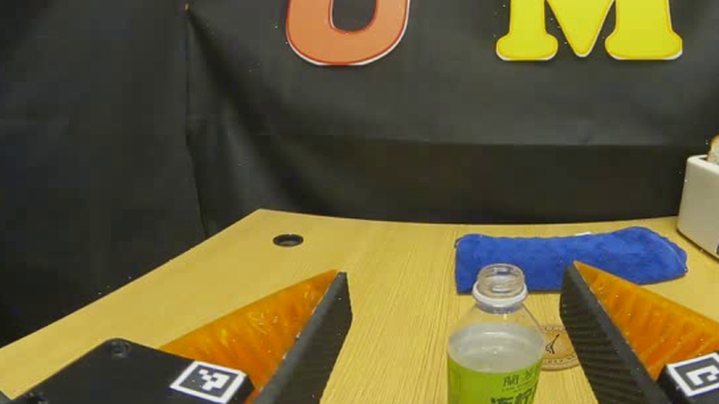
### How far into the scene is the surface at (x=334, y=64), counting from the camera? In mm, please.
Close to 733 millimeters.

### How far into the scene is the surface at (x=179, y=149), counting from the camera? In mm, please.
Close to 861 millimeters.

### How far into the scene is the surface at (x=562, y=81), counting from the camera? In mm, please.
Close to 582 millimeters.

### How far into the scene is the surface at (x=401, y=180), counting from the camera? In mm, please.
Close to 751 millimeters.

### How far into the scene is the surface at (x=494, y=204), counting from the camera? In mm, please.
Close to 706 millimeters.

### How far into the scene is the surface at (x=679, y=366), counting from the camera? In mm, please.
Close to 70 millimeters.

